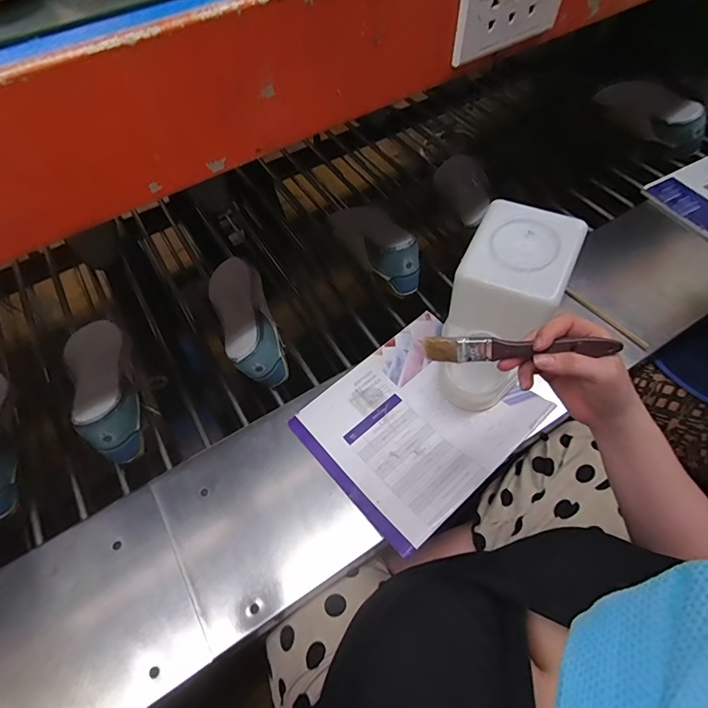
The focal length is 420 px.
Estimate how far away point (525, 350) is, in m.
0.399
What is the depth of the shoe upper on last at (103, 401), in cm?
67.4
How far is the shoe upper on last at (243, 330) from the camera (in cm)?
71.7
